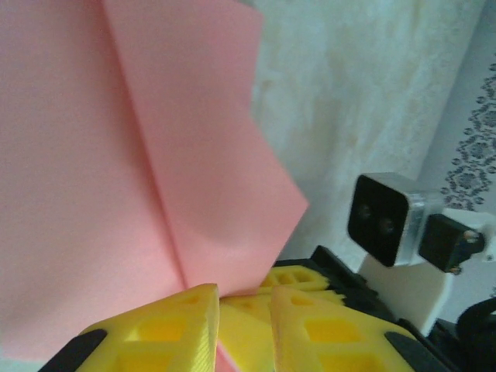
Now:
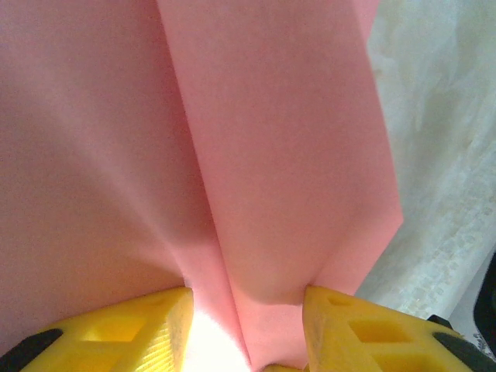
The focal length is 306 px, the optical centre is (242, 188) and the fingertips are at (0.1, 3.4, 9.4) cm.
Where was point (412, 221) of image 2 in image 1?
[318, 206]
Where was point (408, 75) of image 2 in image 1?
[294, 85]
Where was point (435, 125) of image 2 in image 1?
[324, 125]
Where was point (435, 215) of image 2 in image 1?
[338, 202]
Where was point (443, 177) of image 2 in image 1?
[339, 169]
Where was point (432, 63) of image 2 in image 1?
[312, 77]
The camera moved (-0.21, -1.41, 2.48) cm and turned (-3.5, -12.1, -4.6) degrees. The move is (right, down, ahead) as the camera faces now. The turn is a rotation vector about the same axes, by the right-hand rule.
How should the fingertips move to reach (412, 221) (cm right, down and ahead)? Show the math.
Same point in image 1: (318, 206)
Lens distortion: small
With the camera's turn undone = (318, 206) rotated by (3.5, 12.1, 4.6) degrees = (390, 197)
Parallax in y = 197 - 221 = -24 px
Pixels from centre = 197 - 188 = 9 px
Depth = (focal length * move down - pixels from centre * move ahead) / parallax = (306 * (-1.41) - 9 * 2.48) / (-24) = (-431.46 - 22.32) / (-24) = -453.78 / (-24) = 18.9 cm
Right of the camera = (x - centre x) * depth / focal length = (412 - 242) * 18.9 / 306 = 10.5 cm
Down from the camera = (y - centre y) * depth / focal length = (221 - 188) * 18.9 / 306 = 2.0 cm
Offset = (right, down, depth) - fingertips = (10.5, 2.0, 18.9) - (0.1, 3.4, 9.4) = (10.4, -1.4, 9.5) cm
Between the fingers? no
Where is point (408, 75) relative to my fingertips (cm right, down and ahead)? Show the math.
Same point in image 1: (294, 85)
Lens distortion: small
With the camera's turn undone = (294, 85) rotated by (3.5, 12.1, 4.6) degrees = (376, 64)
Parallax in x = 376 - 408 = -32 px
Pixels from centre = 376 - 242 = 134 px
Depth = (focal length * move right - pixels from centre * move ahead) / parallax = (306 * (-0.21) - 134 * 2.48) / (-32) = (-64.26 - 332.32) / (-32) = -396.58 / (-32) = 12.4 cm
Right of the camera = (x - centre x) * depth / focal length = (408 - 242) * 12.4 / 306 = 6.7 cm
Down from the camera = (y - centre y) * depth / focal length = (75 - 188) * 12.4 / 306 = -4.6 cm
Offset = (right, down, depth) - fingertips = (6.7, -4.6, 12.4) - (0.1, 3.4, 9.4) = (6.6, -8.0, 3.0) cm
Between the fingers? no
